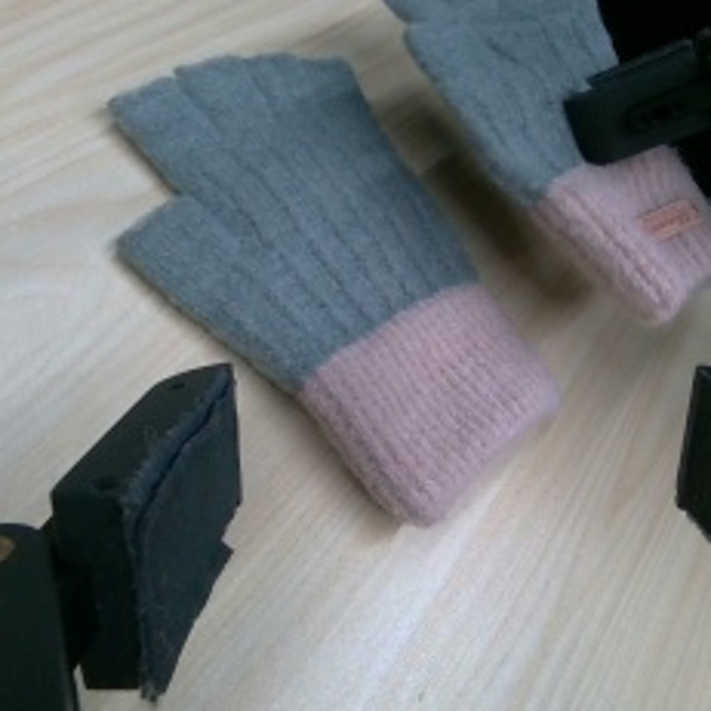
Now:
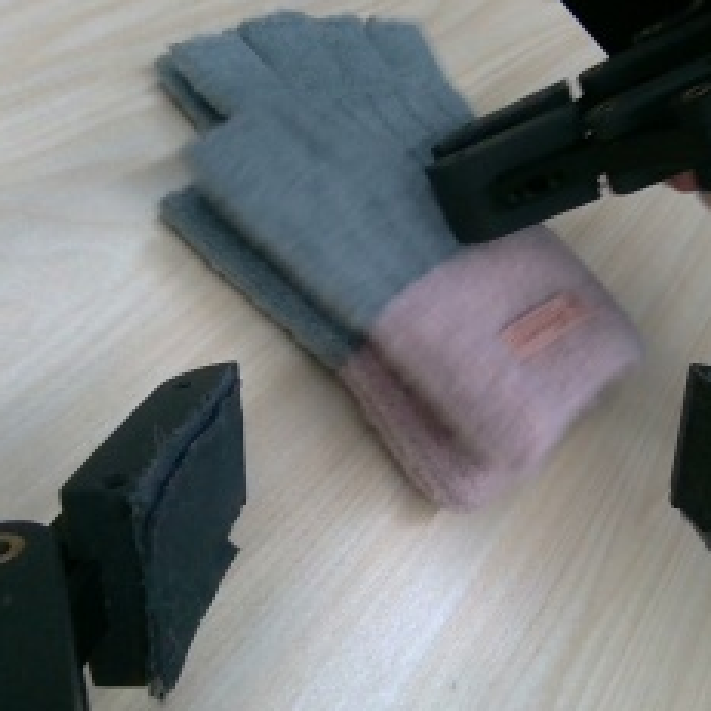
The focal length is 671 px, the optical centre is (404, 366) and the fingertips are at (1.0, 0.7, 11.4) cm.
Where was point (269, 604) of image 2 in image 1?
[233, 626]
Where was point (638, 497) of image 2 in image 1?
[607, 498]
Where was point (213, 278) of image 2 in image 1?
[171, 312]
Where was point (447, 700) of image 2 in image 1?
[415, 710]
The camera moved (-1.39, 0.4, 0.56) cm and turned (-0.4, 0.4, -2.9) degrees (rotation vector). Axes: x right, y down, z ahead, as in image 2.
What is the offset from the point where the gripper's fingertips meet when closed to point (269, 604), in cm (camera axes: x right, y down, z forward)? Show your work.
Match in image 1: (233, 626)
Lens distortion: small
With the camera's turn undone = (233, 626) rotated by (0.4, -0.4, 2.9) degrees = (216, 612)
Parallax in x = 216 - 269 = -53 px
Pixels from centre = 216 - 404 = -188 px
Depth = (focal length * move right - pixels from centre * move ahead) / parallax = (671 * (-1.39) - (-188) * 0.56) / (-53) = (-932.69 - (-105.28)) / (-53) = -827.41 / (-53) = 15.6 cm
Right of the camera = (x - centre x) * depth / focal length = (269 - 404) * 15.6 / 671 = -3.1 cm
Down from the camera = (y - centre y) * depth / focal length = (604 - 366) * 15.6 / 671 = 5.5 cm
Offset = (right, down, depth) - fingertips = (-3.1, 5.5, 15.6) - (1.0, 0.7, 11.4) = (-4.1, 4.8, 4.2) cm
If I closed now, would that point be between the fingertips? no
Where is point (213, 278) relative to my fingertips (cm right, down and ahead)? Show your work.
Match in image 1: (171, 312)
Lens distortion: small
With the camera's turn undone = (171, 312) rotated by (0.4, -0.4, 2.9) degrees = (169, 295)
Parallax in x = 169 - 213 = -44 px
Pixels from centre = 169 - 404 = -235 px
Depth = (focal length * move right - pixels from centre * move ahead) / parallax = (671 * (-1.39) - (-235) * 0.56) / (-44) = (-932.69 - (-131.6)) / (-44) = -801.09 / (-44) = 18.2 cm
Right of the camera = (x - centre x) * depth / focal length = (213 - 404) * 18.2 / 671 = -5.2 cm
Down from the camera = (y - centre y) * depth / focal length = (278 - 366) * 18.2 / 671 = -2.4 cm
Offset = (right, down, depth) - fingertips = (-5.2, -2.4, 18.2) - (1.0, 0.7, 11.4) = (-6.2, -3.1, 6.8) cm
If I closed now, would that point be between the fingertips? no
